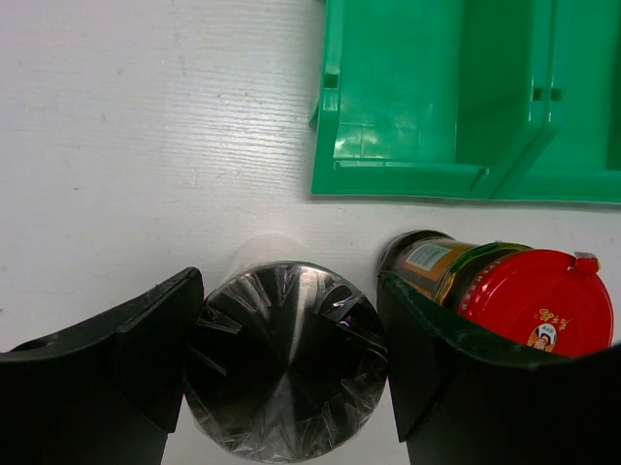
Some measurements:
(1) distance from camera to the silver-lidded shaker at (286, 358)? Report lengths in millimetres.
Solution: Close to 111 mm.
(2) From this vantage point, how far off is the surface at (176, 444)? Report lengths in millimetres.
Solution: Maybe 278 mm.
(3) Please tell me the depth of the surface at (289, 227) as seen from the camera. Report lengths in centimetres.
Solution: Its depth is about 27.4 cm.
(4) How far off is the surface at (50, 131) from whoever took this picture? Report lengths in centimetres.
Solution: That's 25.5 cm.
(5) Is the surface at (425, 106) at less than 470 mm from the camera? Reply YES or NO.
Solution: YES
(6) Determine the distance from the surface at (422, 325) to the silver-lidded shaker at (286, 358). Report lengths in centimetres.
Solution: About 4.0 cm, straight-line.
